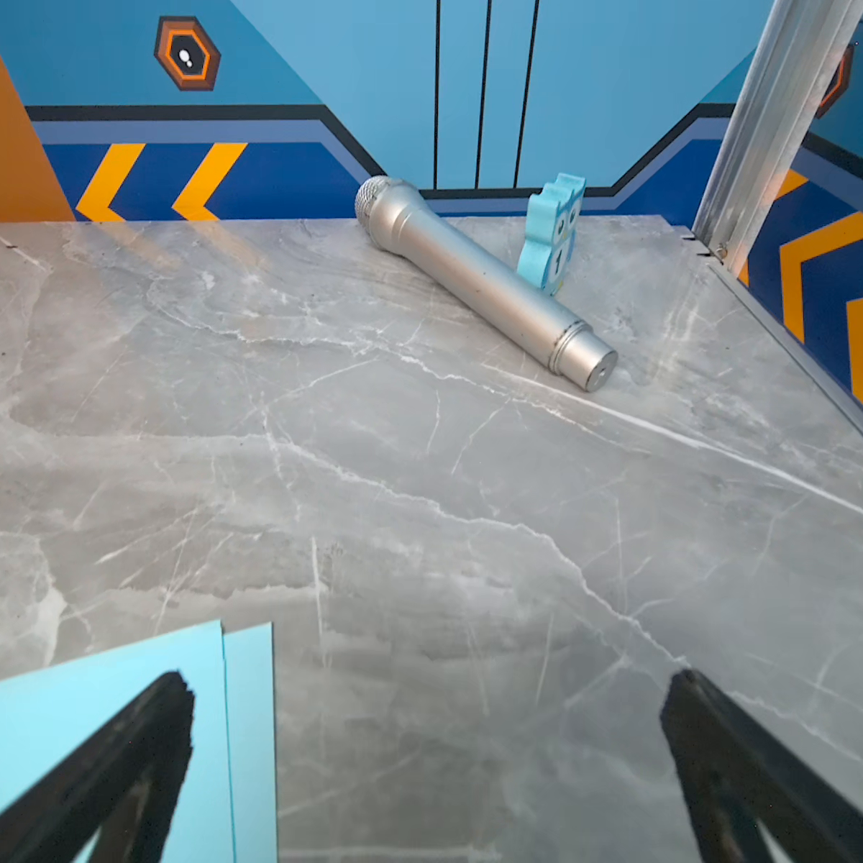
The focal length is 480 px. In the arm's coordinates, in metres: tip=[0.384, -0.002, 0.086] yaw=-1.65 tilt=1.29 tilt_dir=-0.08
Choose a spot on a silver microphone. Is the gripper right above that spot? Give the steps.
Silver microphone: at (398, 220)
Where the gripper would land: (429, 797)
Offset right in the picture ≈ -0.026 m
Offset up in the picture ≈ 0.309 m
Picture right, in the arm's axes = (cos(yaw), sin(yaw)) = (cos(-1.65), sin(-1.65)) = (-0.079, -0.997)
Picture up, in the arm's axes = (-sin(yaw), cos(yaw)) = (0.997, -0.079)
Move = offset right × picture right + offset up × picture up = -0.026 × (-0.079, -0.997) + 0.309 × (0.997, -0.079) = (0.310, 0.002) m
New position = tip + move = (0.384, -0.002) + (0.310, 0.002) = (0.694, 0.000) m
Distance to move = √(0.310² + 0.002²) = 0.310 m
Lined up (within 0.02 m)? 0.310 ≥ 0.02, so no
